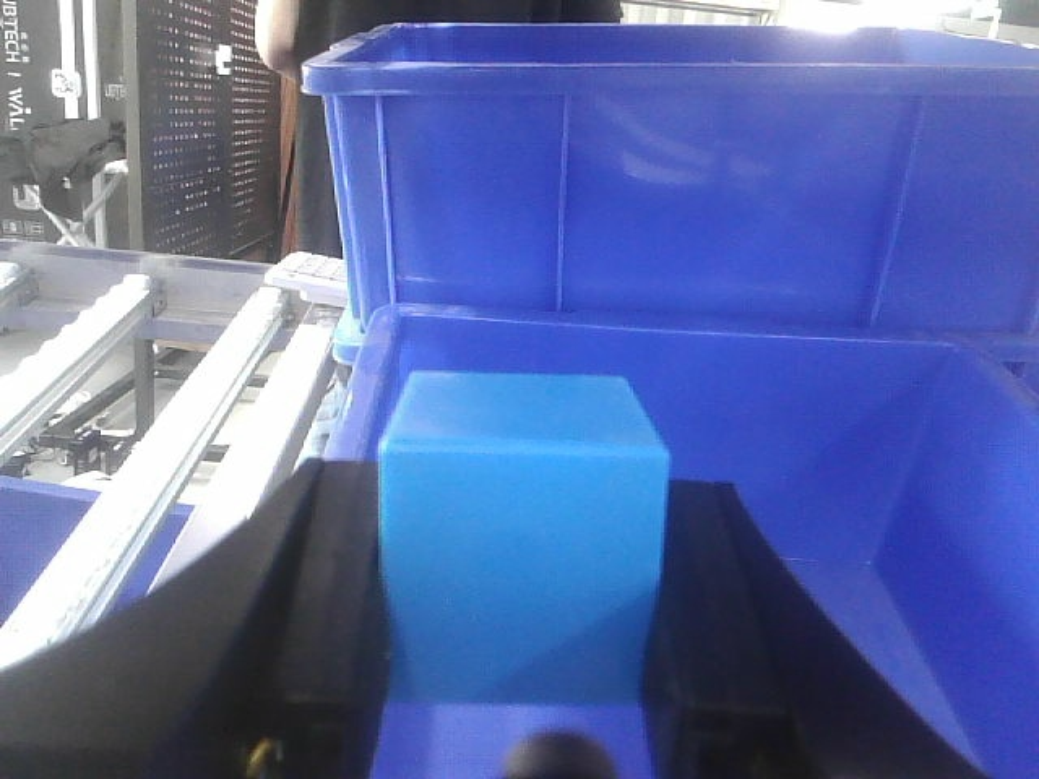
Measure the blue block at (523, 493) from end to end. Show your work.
Physical size ≈ 4.4 cm
Endpoints: (521, 701), (525, 375)
Size in pixels = √((525 - 521)² + (701 - 375)²) = 326 px
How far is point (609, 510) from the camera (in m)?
0.094
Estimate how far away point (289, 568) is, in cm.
9.1
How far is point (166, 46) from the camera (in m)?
1.821
